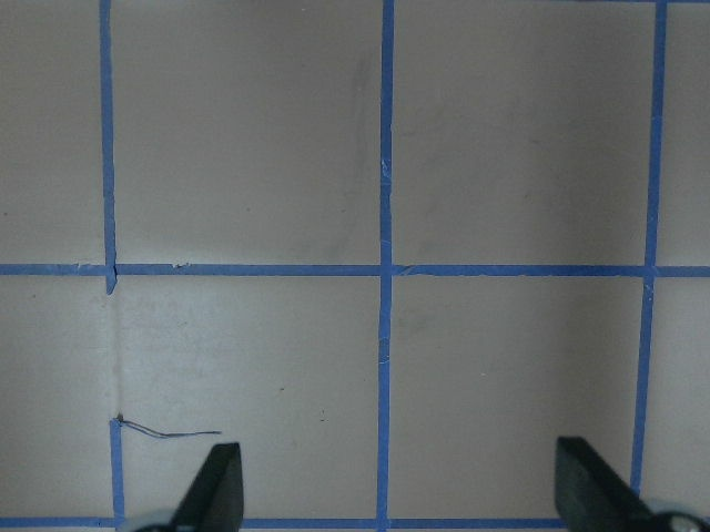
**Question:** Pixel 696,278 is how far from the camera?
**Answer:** Approximately 18.5 inches

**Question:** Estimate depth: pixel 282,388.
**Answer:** Approximately 18.8 inches

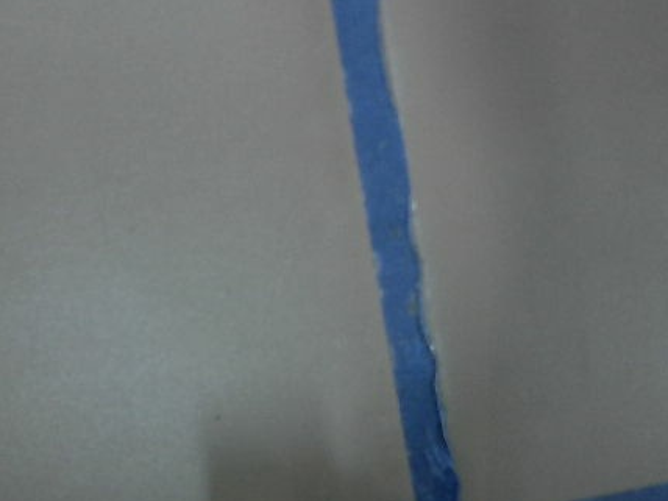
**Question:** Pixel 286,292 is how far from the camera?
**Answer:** Approximately 5.8 inches

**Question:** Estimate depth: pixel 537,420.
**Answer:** Approximately 5.9 inches

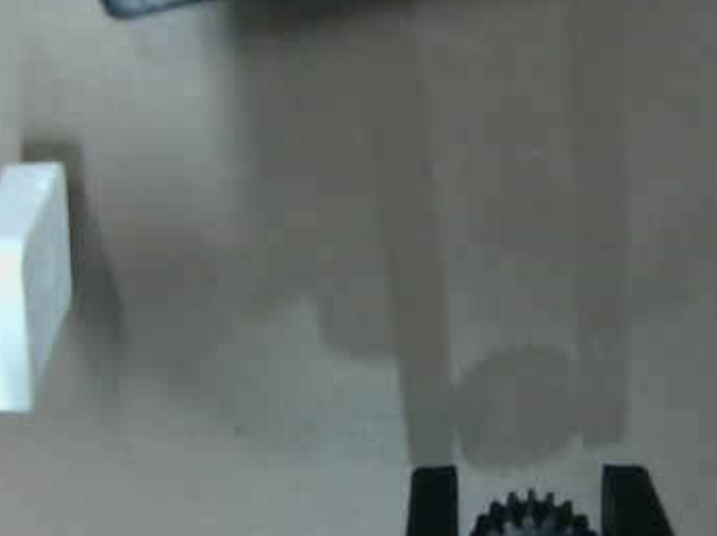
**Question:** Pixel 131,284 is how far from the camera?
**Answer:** Approximately 6.3 inches

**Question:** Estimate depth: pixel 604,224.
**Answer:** Approximately 6.1 inches

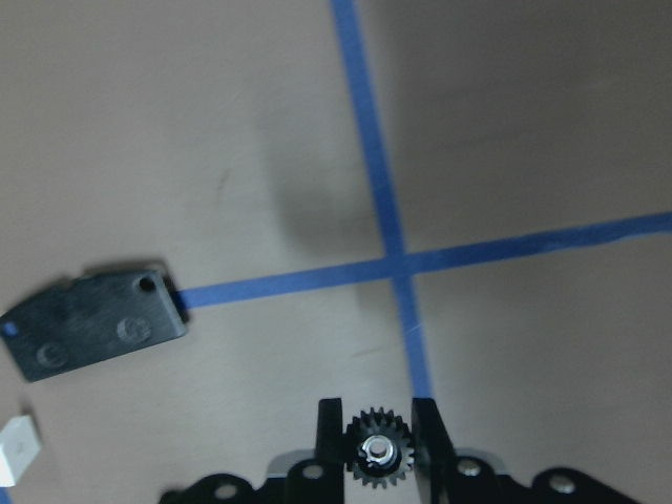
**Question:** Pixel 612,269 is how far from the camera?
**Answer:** Approximately 8.5 inches

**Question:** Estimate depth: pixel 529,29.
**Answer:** Approximately 7.4 inches

